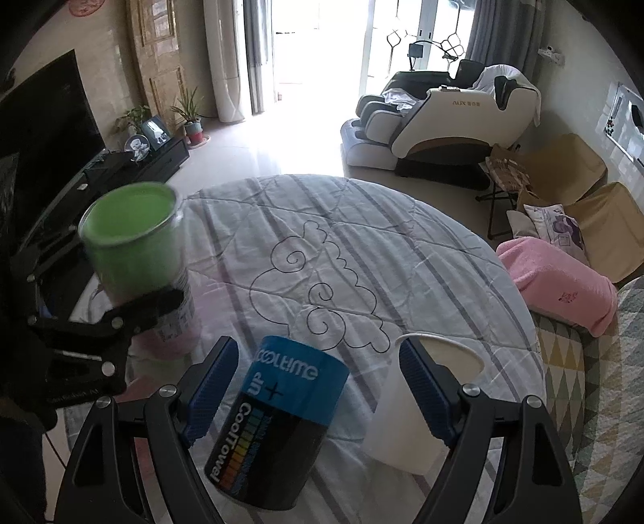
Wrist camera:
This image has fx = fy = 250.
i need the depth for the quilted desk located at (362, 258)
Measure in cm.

25.0

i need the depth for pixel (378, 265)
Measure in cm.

24.5

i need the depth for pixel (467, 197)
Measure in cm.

146.6

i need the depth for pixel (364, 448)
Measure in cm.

13.0

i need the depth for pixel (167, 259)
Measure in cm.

12.2

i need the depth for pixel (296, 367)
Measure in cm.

13.5

